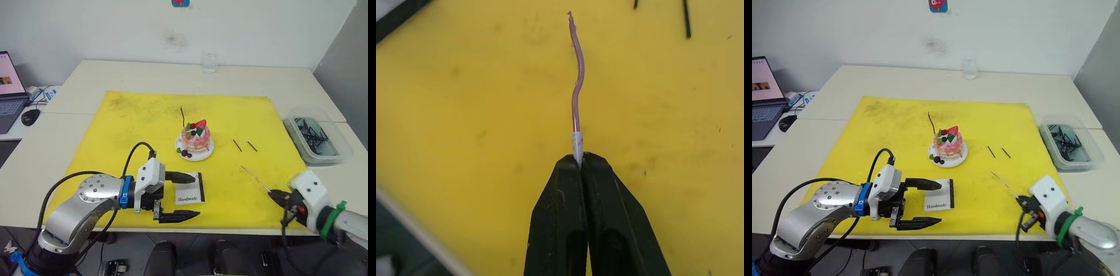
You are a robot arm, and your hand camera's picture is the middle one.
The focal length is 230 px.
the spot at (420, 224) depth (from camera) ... 12.2cm
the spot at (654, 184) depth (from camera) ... 13.4cm
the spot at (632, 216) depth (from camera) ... 6.4cm
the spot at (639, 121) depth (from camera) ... 14.7cm
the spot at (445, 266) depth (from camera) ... 11.6cm
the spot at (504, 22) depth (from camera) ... 17.2cm
